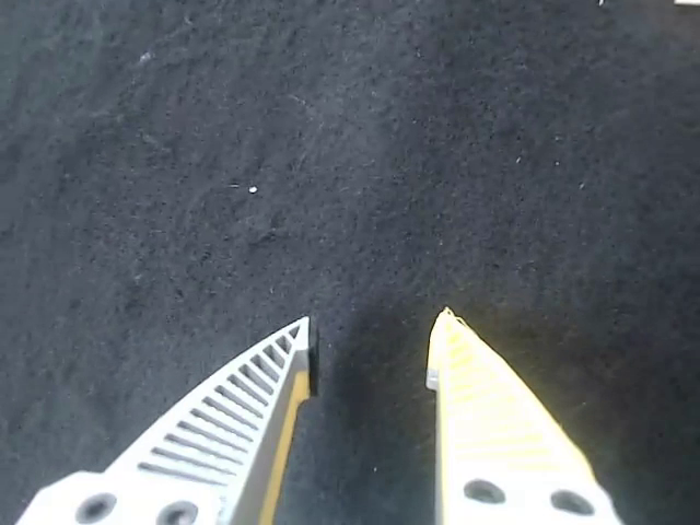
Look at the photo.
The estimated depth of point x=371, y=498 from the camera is 0.137 metres.
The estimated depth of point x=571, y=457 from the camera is 0.082 metres.
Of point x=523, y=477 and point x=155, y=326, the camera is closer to point x=523, y=477.
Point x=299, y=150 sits 0.154 metres from the camera.
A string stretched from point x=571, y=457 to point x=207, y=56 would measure 0.153 metres.
